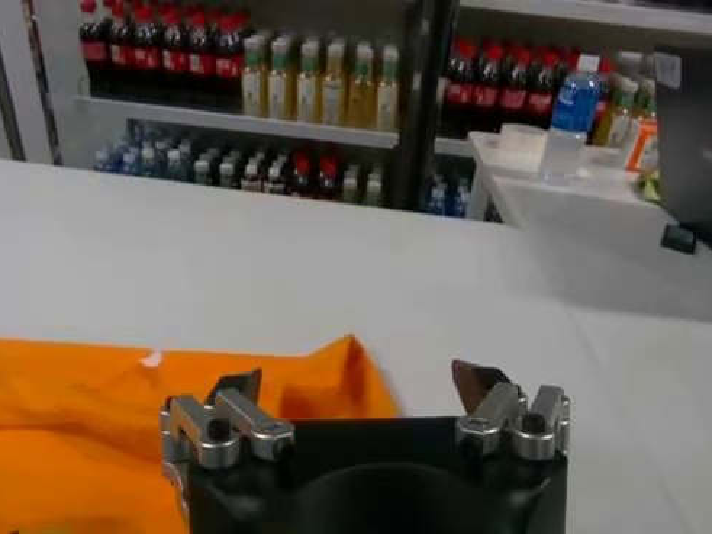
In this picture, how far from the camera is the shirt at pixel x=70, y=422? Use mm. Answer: The camera is separated from the shirt at pixel x=70, y=422 by 288 millimetres.
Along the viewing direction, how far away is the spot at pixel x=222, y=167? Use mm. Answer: The distance from the camera to the spot at pixel x=222, y=167 is 1366 millimetres.
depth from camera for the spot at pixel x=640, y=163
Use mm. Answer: From the viewpoint of this photo, the spot at pixel x=640, y=163 is 950 millimetres away.
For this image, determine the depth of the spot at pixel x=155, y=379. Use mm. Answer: The scene depth at the spot at pixel x=155, y=379 is 326 millimetres.
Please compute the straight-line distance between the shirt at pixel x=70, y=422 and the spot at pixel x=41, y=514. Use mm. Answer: The distance from the shirt at pixel x=70, y=422 to the spot at pixel x=41, y=514 is 61 millimetres.
